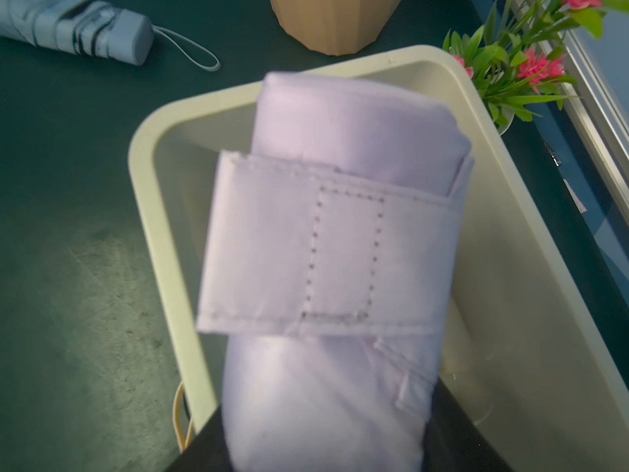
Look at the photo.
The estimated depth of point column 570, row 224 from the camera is 33.1cm.
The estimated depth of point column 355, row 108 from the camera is 5.9cm.
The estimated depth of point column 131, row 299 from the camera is 26.1cm.
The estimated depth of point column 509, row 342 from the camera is 20.7cm.
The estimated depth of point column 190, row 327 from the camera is 11.9cm.
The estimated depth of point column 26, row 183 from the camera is 27.0cm.
